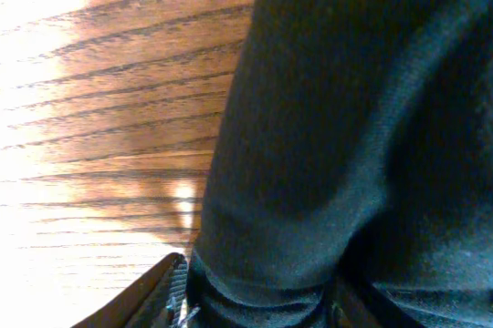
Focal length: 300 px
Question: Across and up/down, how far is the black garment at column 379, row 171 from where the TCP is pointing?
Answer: 3.5 centimeters right, 3.5 centimeters up

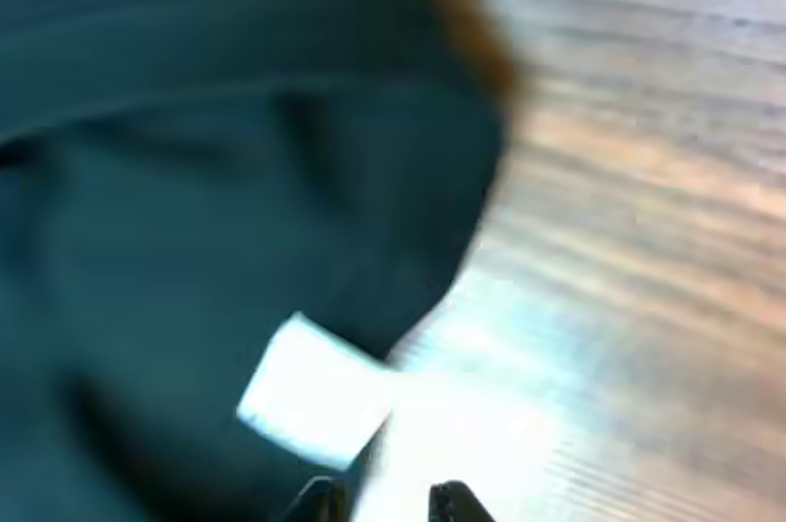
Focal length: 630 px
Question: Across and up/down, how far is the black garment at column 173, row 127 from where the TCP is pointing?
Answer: 5.6 centimeters left, 4.1 centimeters up

